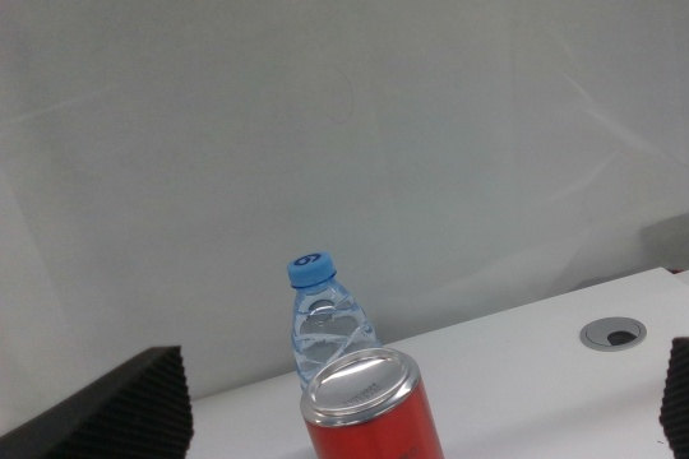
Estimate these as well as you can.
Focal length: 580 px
In the camera view, which side of the bottle at x=333, y=330, right or left, faces away from the gripper? left
Sorting by position in the frame with the lowest in the image listed first, which of the can at x=364, y=400 or the bottle at x=333, y=330 comes first? the can
If someone slid the bottle at x=333, y=330 farther out on the gripper's same side, would it move right or left as seen by the camera? left
